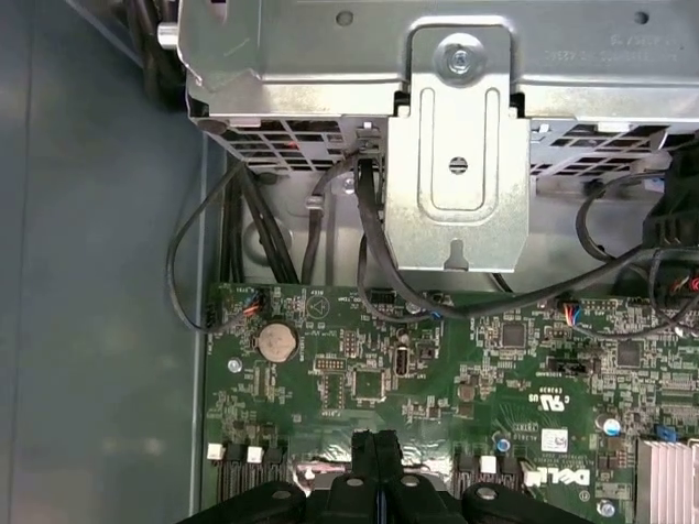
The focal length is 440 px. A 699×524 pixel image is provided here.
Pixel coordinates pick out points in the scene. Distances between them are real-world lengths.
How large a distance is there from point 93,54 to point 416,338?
18.2 centimetres

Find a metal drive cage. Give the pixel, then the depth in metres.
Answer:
(460, 140), 0.148 metres

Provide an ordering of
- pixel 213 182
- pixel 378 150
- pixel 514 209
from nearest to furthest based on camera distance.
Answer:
pixel 514 209, pixel 378 150, pixel 213 182

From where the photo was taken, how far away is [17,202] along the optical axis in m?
0.115

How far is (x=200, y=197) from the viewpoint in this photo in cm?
22.6

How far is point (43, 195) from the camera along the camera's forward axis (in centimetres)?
12.4

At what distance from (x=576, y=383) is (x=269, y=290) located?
166 millimetres

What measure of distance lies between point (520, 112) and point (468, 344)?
12.0 cm

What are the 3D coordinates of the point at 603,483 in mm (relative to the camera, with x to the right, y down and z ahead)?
(130, 113, 219)

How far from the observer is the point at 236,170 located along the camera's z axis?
22.4cm

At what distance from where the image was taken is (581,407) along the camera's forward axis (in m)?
0.221

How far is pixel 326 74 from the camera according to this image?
15.2cm

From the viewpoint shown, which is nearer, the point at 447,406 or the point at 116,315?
the point at 116,315

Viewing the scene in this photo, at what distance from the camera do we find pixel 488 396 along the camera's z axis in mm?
225

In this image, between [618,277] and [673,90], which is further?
[618,277]

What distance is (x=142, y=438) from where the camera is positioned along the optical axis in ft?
0.585

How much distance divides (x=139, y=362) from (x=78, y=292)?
48 mm

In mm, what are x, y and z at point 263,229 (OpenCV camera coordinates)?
(-48, -18, 243)
